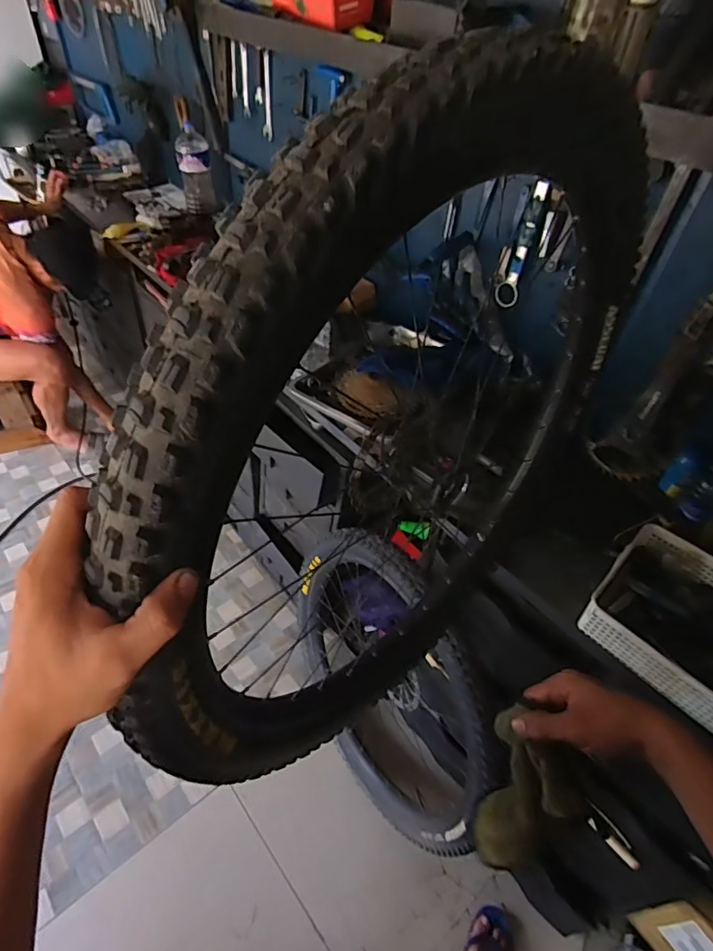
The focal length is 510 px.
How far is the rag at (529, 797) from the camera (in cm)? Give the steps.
Edge pixels: (516, 703), (516, 869)
True size ≈ 18.2 cm
Apparent size = 869 - 703 = 166 px
Depth = focal length · true size / apparent size = 510 · 18.2 / 166 = 55.9 cm
